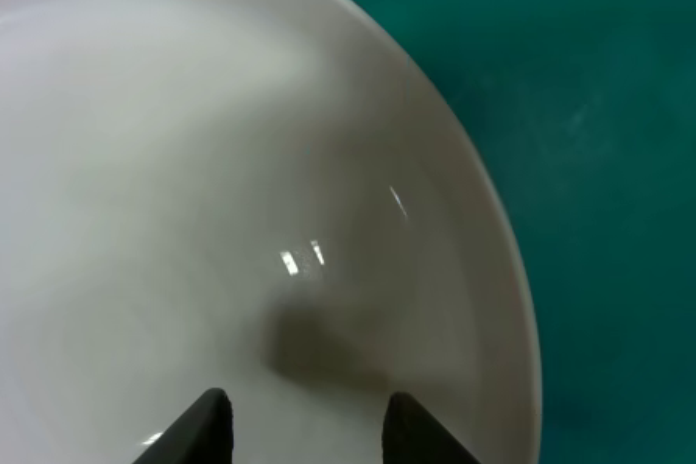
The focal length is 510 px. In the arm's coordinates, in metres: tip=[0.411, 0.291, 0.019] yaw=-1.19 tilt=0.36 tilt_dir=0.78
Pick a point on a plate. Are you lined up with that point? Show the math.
Plate: pixel (156, 203)
Where the gripper would land: (318, 376)
Error right in the image ≈ -0.039 m
Error up in the image ≈ 0.039 m
Image right, in the arm's axes = (cos(yaw), sin(yaw)) = (cos(-1.19), sin(-1.19)) = (0.372, -0.928)
Image up, in the arm's axes = (-sin(yaw), cos(yaw)) = (0.928, 0.372)
Move = error right × image right + error up × image up = -0.039 × (0.372, -0.928) + 0.039 × (0.928, 0.372) = (0.022, 0.051) m
Goal = tip + move = (0.411, 0.291) + (0.022, 0.051) = (0.433, 0.342) m
Length of the move = √(0.022² + 0.051²) = 0.056 m
Lined up (within 0.02 m)? 0.056 ≥ 0.02, so no
